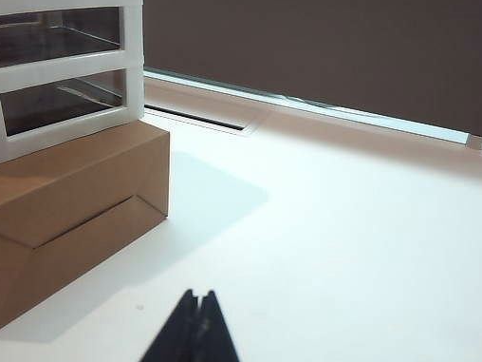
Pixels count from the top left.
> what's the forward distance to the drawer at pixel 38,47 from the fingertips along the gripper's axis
Around 22.4 centimetres.
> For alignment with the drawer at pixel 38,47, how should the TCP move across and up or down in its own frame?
Left: 13.6 centimetres, then down: 2.0 centimetres.
